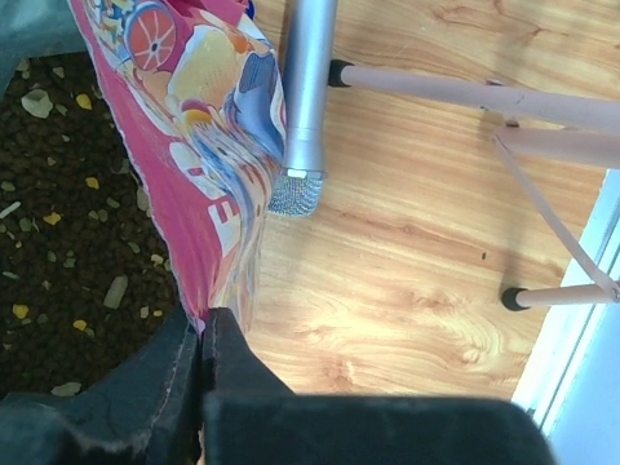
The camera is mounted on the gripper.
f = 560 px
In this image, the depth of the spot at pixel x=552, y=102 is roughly 271mm.
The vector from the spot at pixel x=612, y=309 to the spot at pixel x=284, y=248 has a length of 329mm.
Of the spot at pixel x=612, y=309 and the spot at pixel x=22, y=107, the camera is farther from the spot at pixel x=612, y=309.
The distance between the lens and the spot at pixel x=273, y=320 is 465mm.
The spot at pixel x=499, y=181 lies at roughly 475mm from the camera.
